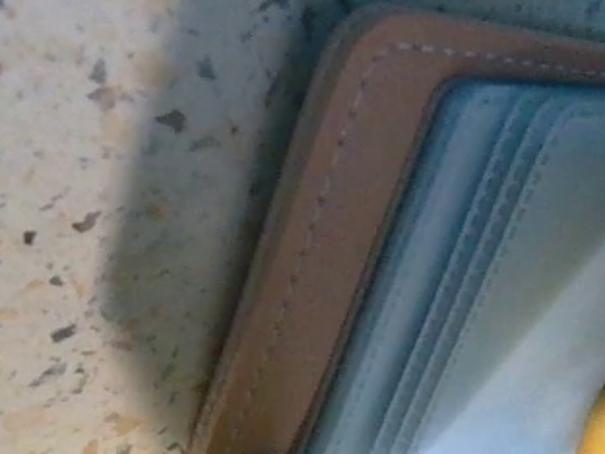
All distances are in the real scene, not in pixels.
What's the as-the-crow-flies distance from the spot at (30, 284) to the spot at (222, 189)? My estimate is 1.9 cm.
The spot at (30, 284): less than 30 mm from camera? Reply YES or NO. NO
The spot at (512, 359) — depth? 9.9 cm from the camera.
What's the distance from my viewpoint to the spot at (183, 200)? That's 6.7 cm.
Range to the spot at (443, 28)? That's 7.0 cm.
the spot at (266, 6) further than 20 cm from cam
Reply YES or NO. NO
